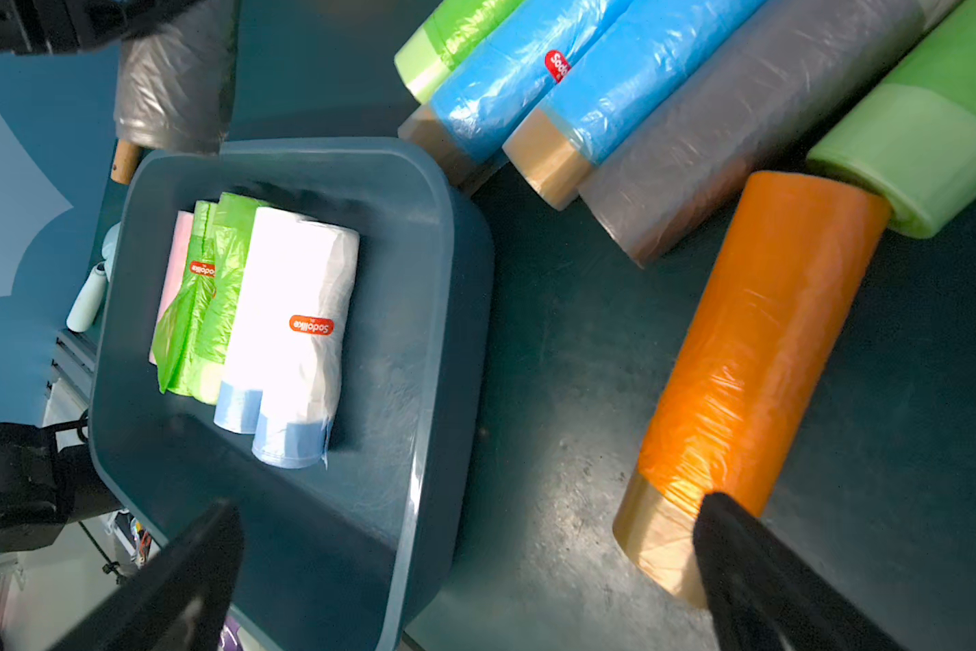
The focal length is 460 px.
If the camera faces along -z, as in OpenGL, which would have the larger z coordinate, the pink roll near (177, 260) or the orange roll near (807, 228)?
the orange roll

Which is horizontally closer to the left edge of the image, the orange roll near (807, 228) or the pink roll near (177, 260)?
the pink roll

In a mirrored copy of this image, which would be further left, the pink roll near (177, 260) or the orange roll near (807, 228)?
the orange roll

